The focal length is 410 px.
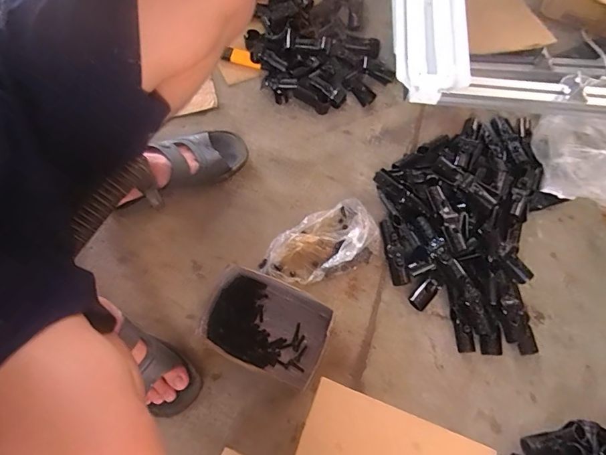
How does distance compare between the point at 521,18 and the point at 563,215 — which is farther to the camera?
the point at 521,18

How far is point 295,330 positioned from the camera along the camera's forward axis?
2.366 feet

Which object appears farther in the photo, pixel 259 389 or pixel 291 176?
pixel 291 176

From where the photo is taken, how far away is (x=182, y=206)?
798 mm

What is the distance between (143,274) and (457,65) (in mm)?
666

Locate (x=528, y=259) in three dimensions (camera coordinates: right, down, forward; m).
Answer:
(0.440, 0.062, 0.793)

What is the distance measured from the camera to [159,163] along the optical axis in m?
0.74

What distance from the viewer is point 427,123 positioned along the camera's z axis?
888 millimetres

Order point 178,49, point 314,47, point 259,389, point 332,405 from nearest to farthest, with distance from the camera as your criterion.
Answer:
point 178,49, point 332,405, point 259,389, point 314,47

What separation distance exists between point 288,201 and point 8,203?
47.3 centimetres

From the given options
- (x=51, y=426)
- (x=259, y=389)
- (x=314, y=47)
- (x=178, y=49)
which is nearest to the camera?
(x=51, y=426)

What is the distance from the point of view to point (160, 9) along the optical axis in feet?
1.55

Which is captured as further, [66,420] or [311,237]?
[311,237]

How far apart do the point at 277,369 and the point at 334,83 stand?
608 mm

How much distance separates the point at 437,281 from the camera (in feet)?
2.44

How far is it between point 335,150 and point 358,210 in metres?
0.16

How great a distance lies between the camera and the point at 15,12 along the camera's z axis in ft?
1.56

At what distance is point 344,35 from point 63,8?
0.64 meters

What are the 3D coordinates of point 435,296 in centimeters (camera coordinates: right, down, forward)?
(24.4, 12.7, 74.6)

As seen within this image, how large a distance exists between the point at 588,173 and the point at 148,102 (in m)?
0.79

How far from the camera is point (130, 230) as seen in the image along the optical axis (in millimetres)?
778

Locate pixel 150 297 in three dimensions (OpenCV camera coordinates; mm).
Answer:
(-278, 127, 738)

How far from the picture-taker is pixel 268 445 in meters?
0.66
